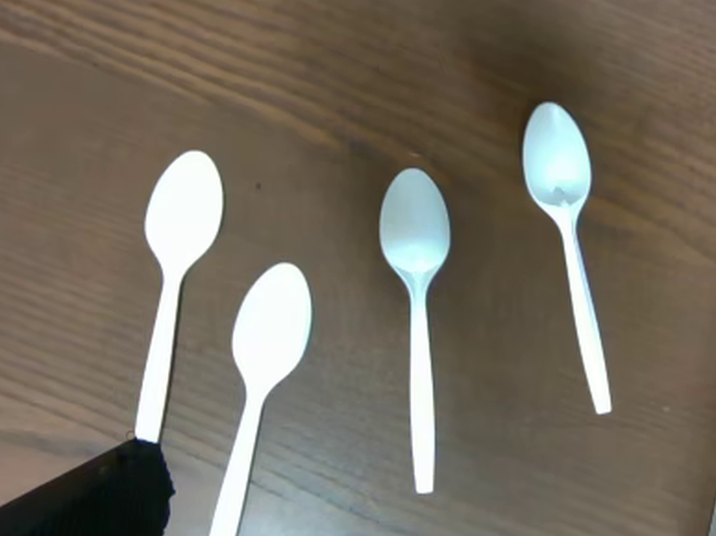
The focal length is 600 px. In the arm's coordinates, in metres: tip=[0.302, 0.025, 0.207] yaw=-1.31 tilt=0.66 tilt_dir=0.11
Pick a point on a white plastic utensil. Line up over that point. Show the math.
White plastic utensil: at (555, 146)
Going straight down, the gripper lands at: (390, 409)
Gap right in the image ≈ 0.085 m
Gap up in the image ≈ 0.141 m
Image right, in the arm's axes = (cos(yaw), sin(yaw)) = (cos(-1.31), sin(-1.31)) = (0.258, -0.966)
Image up, in the arm's axes = (-sin(yaw), cos(yaw)) = (0.966, 0.258)
Move = gap right × image right + gap up × image up = 0.085 × (0.258, -0.966) + 0.141 × (0.966, 0.258) = (0.158, -0.046) m
New position = tip + move = (0.302, 0.025) + (0.158, -0.046) = (0.460, -0.021) m
Distance to move = √(0.158² + (-0.046)²) = 0.165 m
Lined up to begin with (within 0.02 m)? 0.165 ≥ 0.02, so no
